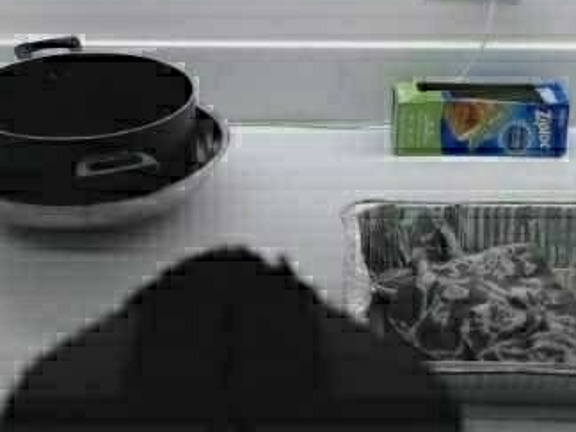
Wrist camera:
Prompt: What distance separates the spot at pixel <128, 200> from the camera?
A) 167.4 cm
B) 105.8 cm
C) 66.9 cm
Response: B

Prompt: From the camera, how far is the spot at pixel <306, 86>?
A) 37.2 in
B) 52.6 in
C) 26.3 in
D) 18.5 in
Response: B

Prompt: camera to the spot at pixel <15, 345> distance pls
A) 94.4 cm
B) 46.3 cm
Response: A

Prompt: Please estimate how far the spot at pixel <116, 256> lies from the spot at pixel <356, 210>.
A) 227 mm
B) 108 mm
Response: A

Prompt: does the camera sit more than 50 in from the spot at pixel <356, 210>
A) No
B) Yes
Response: A

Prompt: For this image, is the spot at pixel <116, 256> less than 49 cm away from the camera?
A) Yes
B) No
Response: B

